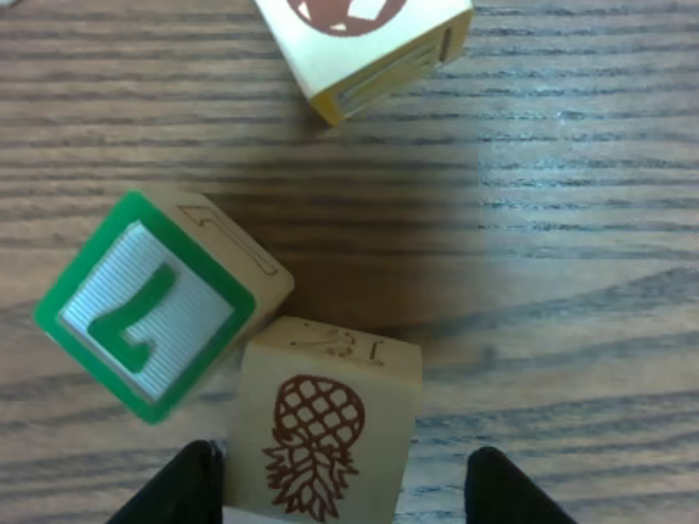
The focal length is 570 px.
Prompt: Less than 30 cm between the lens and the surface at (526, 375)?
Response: yep

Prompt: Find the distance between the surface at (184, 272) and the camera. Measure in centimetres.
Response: The surface at (184, 272) sits about 9 cm away.

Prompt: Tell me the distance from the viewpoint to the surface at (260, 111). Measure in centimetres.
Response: Depth: 12 cm.

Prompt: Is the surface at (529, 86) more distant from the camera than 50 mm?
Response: yep

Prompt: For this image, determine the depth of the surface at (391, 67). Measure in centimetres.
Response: Around 10 cm.

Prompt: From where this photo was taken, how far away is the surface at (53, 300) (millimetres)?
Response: About 97 mm from the camera.

